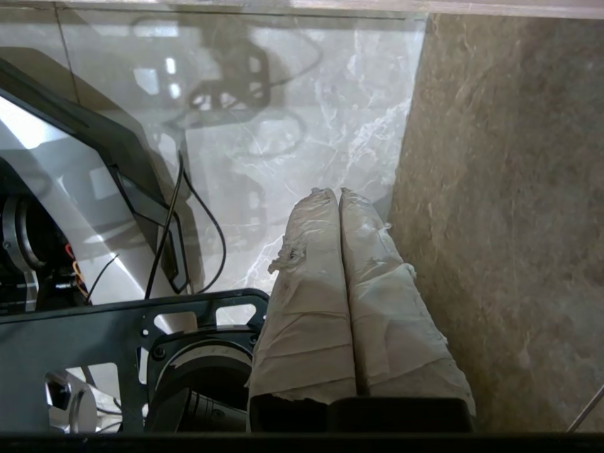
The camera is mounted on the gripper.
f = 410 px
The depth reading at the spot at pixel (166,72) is 619 millimeters.
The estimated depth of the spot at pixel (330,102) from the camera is 696 millimeters.
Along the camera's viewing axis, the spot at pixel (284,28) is 599 millimeters out.
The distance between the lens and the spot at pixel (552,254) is 452 millimeters.
